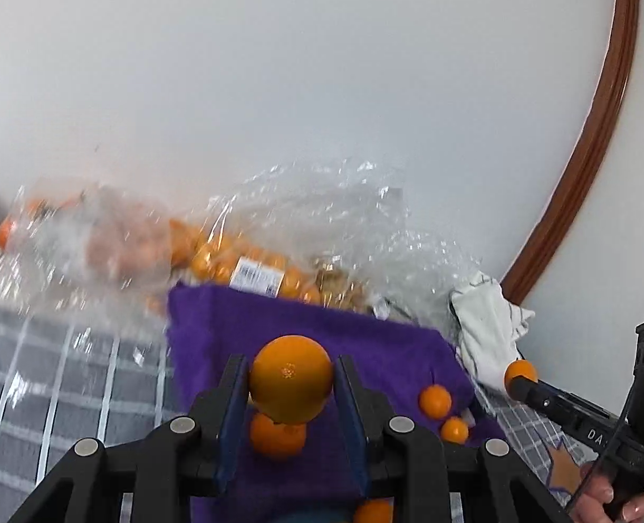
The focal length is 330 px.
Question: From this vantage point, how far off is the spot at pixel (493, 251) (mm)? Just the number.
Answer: 662

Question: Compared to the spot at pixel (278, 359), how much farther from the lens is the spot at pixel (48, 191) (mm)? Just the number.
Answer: 122

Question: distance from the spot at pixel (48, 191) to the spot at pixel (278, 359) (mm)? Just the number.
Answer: 298

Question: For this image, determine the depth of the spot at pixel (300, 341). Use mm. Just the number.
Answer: 113

